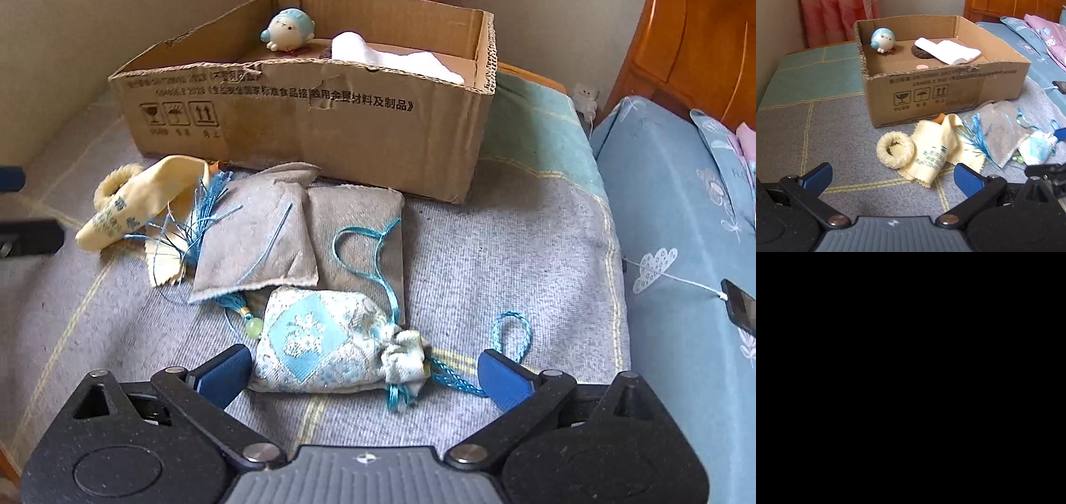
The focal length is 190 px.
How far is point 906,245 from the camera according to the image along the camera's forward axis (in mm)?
50

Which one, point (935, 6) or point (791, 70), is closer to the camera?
point (791, 70)

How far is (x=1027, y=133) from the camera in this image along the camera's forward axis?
217 millimetres

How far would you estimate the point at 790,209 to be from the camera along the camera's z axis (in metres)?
0.058

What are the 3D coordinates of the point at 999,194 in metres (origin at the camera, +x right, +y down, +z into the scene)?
(0.044, 0.034, 0.082)

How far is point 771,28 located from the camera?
0.316 meters

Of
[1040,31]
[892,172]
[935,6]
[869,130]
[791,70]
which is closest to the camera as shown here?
[892,172]

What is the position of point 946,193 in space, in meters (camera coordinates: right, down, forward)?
(0.037, 0.070, 0.187)

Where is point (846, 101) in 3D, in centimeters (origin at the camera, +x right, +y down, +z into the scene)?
(-9.7, -3.7, 27.1)

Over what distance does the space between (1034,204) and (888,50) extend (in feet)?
1.134

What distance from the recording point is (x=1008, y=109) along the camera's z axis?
0.251m

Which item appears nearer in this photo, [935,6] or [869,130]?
[869,130]

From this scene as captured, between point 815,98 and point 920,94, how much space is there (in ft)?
0.558

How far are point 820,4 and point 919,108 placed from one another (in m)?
0.637

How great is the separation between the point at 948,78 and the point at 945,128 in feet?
0.196

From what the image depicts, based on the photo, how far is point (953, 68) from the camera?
8.11 inches

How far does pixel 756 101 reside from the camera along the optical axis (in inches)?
10.13

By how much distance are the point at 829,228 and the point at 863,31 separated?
0.392 m

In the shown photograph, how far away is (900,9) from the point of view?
3.328 feet

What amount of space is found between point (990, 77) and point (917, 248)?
23.7 centimetres

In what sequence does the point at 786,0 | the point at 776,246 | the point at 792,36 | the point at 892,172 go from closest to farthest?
the point at 776,246 < the point at 892,172 < the point at 786,0 < the point at 792,36

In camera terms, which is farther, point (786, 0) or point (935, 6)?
point (935, 6)

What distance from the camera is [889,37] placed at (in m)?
0.327
